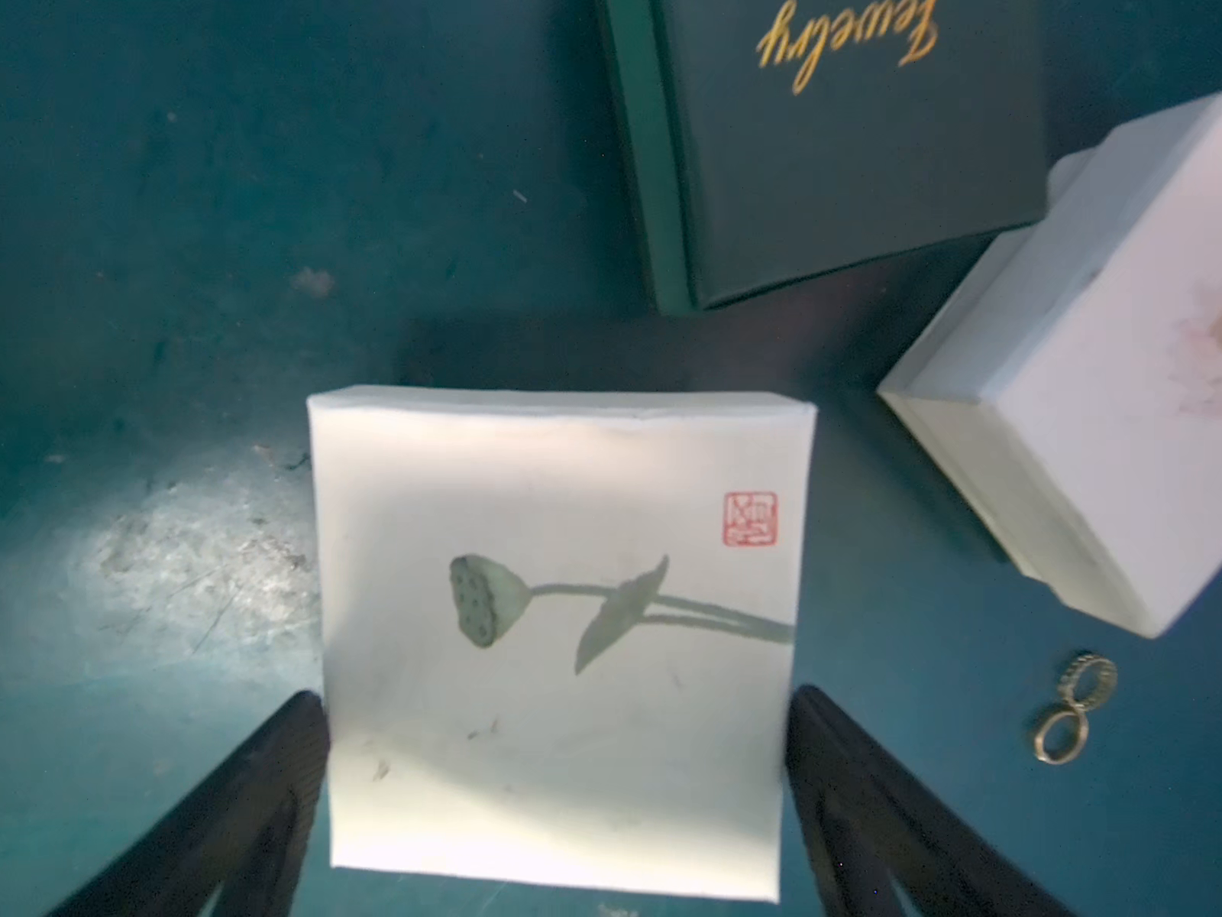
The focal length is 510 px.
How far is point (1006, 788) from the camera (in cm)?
17.9
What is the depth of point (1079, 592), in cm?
14.4
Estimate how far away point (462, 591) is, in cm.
9.1
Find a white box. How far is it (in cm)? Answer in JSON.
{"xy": [561, 737], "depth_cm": 9.4}
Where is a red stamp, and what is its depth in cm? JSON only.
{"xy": [750, 517], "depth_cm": 8.9}
